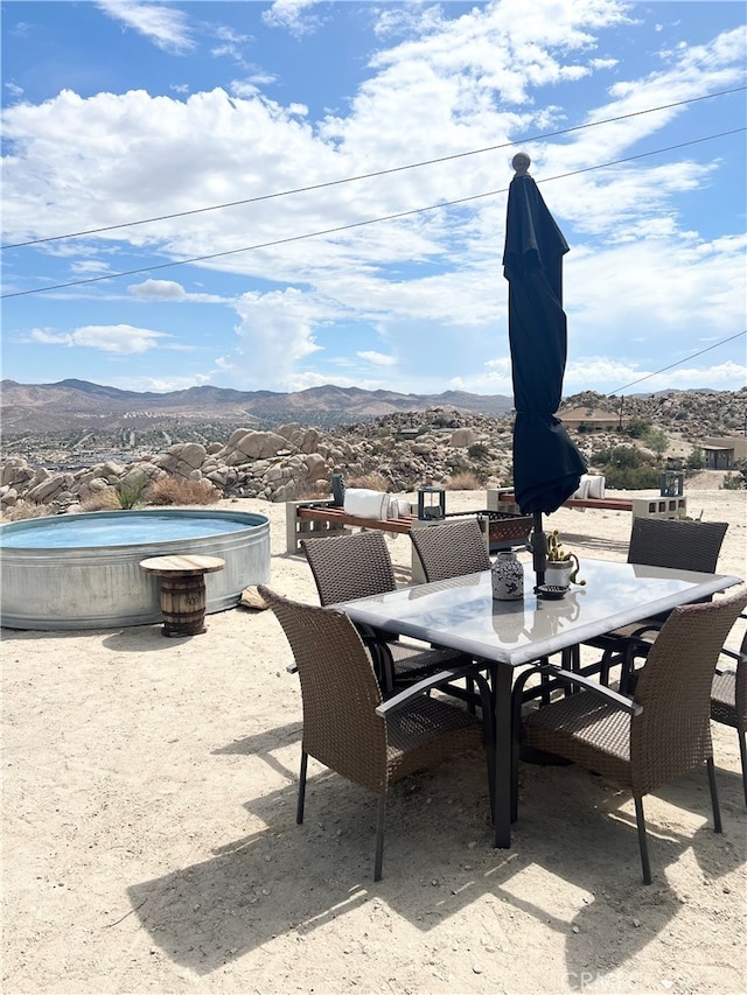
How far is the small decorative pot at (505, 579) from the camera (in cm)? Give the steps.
Endpoints: (507, 551), (507, 601)
Actual size ~ 22.6 cm
Size in pixels = 601 - 551 = 50 px
Focal length ~ 690 px
Depth = focal length * actual size / size in pixels = 690 * 22.6 / 50 = 311.9 cm
